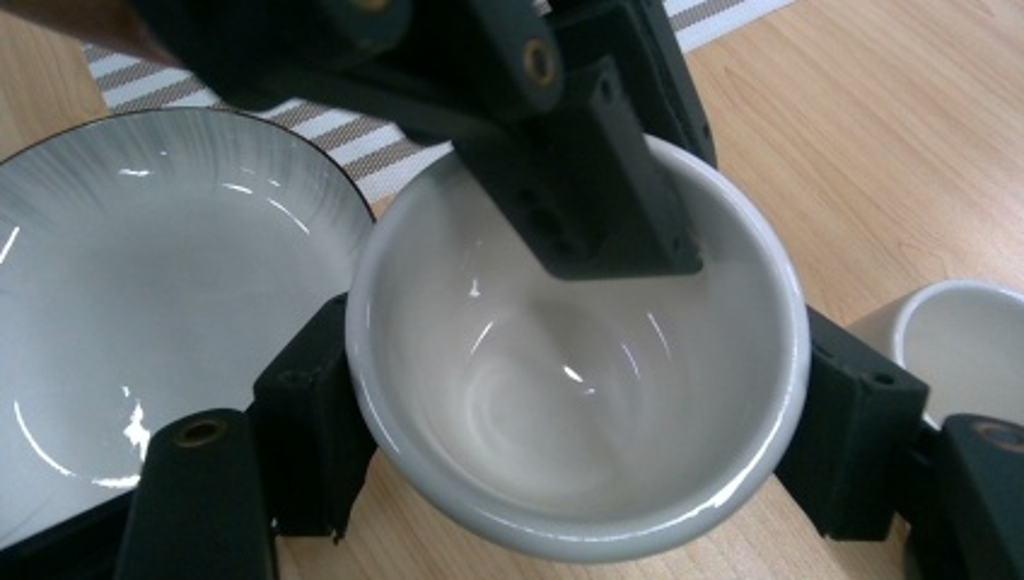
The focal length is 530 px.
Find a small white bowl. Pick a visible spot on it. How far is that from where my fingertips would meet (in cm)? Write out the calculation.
Where the fingertips would meet: pixel (552, 328), depth ≈ 11.2 cm
Small white bowl: pixel (580, 404), depth ≈ 9.4 cm
Forward = object depth - fingertip depth = 9.4 - 11.2 = -1.8 cm
Right of the fingertips ≈ 0.4 cm
Down from the fingertips ≈ 1.2 cm
Total distance = sqrt(forward^2 + right^2 + down^2) = sqrt((-1.8)^2 + 0.4^2 + 1.2^2) = 2.2 cm
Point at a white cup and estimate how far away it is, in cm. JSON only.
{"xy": [947, 332], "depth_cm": 18.2}
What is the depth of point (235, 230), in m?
0.220
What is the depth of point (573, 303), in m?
0.097
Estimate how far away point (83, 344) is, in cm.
20.3
